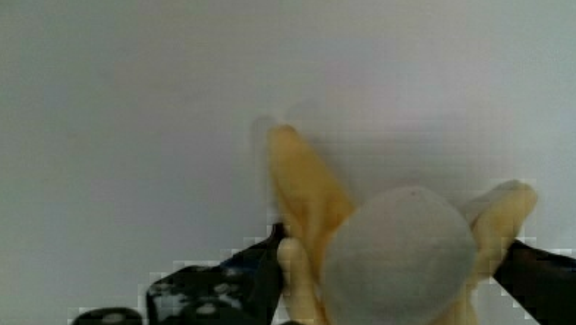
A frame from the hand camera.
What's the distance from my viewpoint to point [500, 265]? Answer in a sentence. From the look of it, point [500, 265] is 5.9 inches from the camera.
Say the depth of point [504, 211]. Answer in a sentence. From the viewpoint of this photo, point [504, 211] is 5.8 inches away.
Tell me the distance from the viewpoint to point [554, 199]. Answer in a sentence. From the viewpoint of this photo, point [554, 199] is 6.1 inches away.
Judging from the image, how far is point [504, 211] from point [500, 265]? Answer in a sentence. The straight-line distance between point [504, 211] and point [500, 265] is 0.7 inches.
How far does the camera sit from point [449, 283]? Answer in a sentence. Seen from the camera, point [449, 283] lies at a depth of 5.6 inches.
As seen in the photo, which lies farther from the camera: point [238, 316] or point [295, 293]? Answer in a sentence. For point [238, 316] versus point [295, 293], the deeper object is point [295, 293].
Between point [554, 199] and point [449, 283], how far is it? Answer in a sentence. The distance of point [449, 283] from point [554, 199] is about 2.0 inches.
